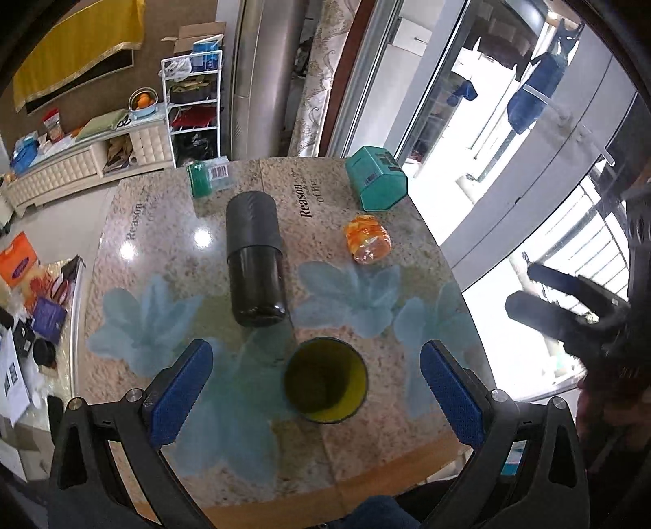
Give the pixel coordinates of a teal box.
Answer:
(376,179)

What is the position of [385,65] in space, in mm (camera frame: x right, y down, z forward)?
(367, -1162, 1021)

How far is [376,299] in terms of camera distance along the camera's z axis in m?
0.380

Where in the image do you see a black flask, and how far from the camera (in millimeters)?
(254, 261), 291 millimeters

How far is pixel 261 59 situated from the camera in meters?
0.918

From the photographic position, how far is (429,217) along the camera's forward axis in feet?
5.681

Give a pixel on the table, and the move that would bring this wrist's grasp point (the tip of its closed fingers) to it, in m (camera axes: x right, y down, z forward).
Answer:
[358,440], offset (0.050, 0.184, 0.135)

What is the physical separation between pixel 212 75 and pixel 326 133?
80.7 cm

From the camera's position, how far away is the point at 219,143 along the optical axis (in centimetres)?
130.2

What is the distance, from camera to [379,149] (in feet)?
1.426

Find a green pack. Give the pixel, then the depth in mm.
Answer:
(210, 179), 375 mm

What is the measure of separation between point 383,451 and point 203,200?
49.8 cm

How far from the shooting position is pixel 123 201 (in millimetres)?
370

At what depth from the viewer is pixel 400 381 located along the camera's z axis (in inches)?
12.52

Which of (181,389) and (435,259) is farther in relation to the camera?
(435,259)

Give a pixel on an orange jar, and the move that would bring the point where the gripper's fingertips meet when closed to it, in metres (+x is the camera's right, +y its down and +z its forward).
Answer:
[367,238], offset (0.070, -0.082, 0.229)

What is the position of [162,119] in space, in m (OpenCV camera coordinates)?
(-0.952, -0.911, 1.078)

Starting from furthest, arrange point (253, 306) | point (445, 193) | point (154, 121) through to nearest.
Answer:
1. point (445, 193)
2. point (154, 121)
3. point (253, 306)

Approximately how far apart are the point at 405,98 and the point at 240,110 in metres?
0.951

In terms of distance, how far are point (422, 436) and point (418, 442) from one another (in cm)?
1.1

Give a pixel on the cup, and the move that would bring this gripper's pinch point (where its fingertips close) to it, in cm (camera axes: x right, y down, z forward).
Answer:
(326, 381), offset (0.9, 10.4, 15.9)

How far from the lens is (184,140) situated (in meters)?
1.323

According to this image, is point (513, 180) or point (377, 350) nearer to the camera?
point (377, 350)
